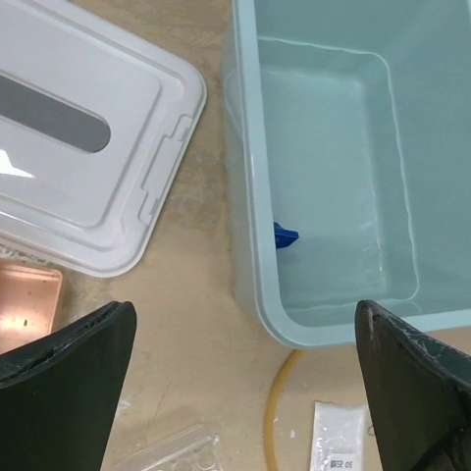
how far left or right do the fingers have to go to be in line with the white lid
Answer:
17 centimeters left
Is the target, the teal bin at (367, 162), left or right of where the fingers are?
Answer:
right
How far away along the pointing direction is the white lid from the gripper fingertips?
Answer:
18 centimeters
